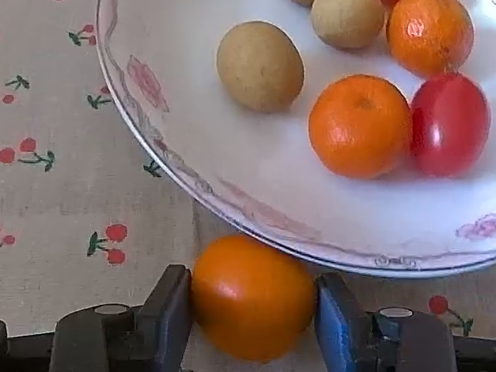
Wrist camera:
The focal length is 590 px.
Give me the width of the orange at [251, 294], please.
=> 3.1 cm
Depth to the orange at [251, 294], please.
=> 13.7 cm from the camera.
